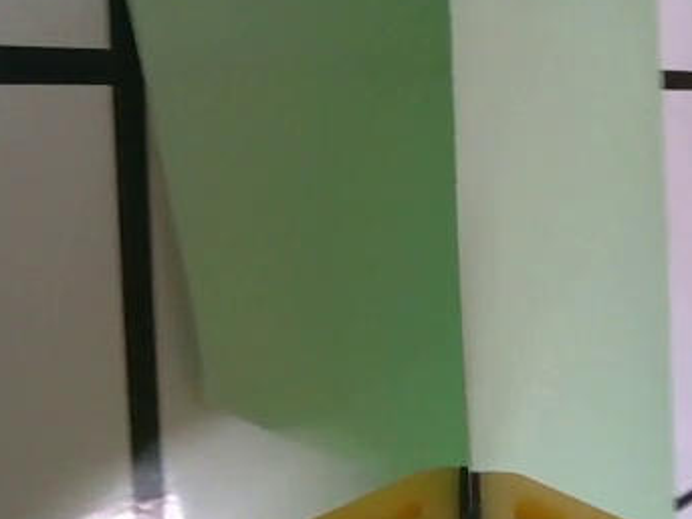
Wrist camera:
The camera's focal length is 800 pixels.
- Work out how far the paper @ (x=555, y=134) is from the camera's viewpoint.
A: 27 cm B: 53 cm C: 14 cm
- C
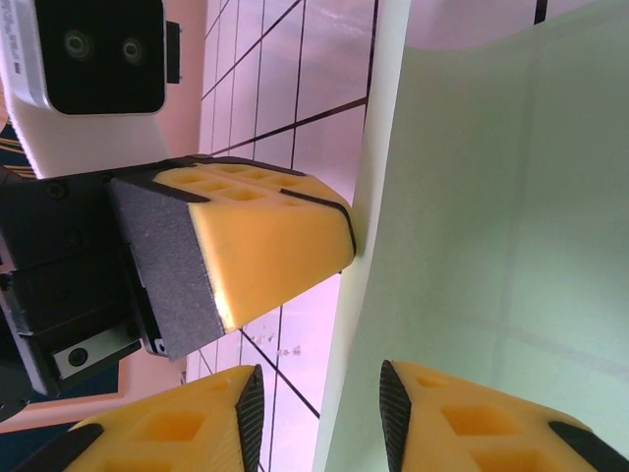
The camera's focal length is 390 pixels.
- Work out how far the surface at (x=518, y=209) is from the camera's viewpoint.
A: 4 cm B: 8 cm C: 3 cm D: 13 cm
- D
